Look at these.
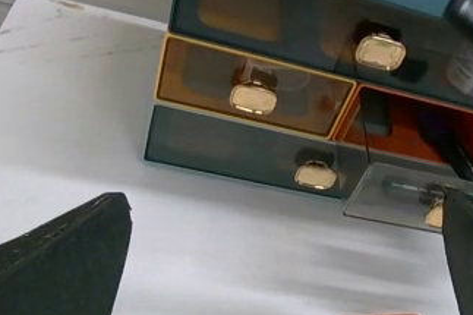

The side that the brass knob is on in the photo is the right.
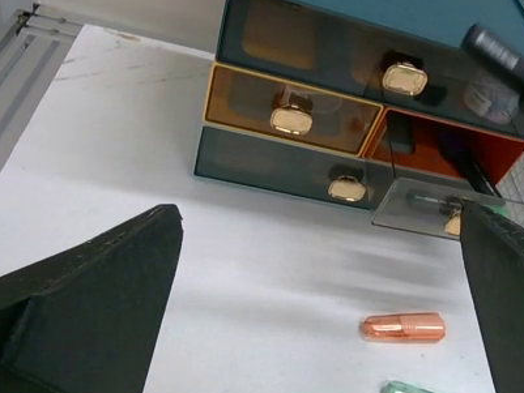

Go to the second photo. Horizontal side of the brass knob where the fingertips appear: left
